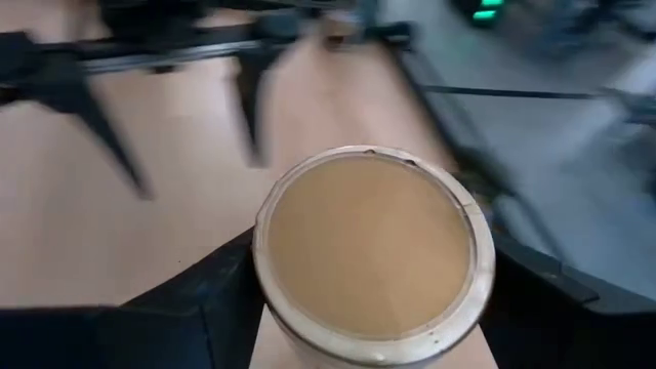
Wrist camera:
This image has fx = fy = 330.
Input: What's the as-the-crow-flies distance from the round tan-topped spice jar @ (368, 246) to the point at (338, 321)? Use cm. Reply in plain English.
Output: The Euclidean distance from the round tan-topped spice jar @ (368, 246) to the point at (338, 321) measures 1.9 cm.
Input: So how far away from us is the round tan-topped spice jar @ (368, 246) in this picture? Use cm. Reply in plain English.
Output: The distance from the camera to the round tan-topped spice jar @ (368, 246) is 8.2 cm.
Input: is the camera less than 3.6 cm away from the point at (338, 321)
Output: no
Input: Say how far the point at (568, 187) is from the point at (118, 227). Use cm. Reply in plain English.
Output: Measured point to point, the point at (568, 187) and the point at (118, 227) are 235.8 cm apart.
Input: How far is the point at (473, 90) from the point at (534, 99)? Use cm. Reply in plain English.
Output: The vector from the point at (473, 90) to the point at (534, 99) has a length of 60.4 cm.
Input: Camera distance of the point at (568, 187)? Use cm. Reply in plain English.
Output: Seen from the camera, the point at (568, 187) lies at a depth of 198.2 cm.
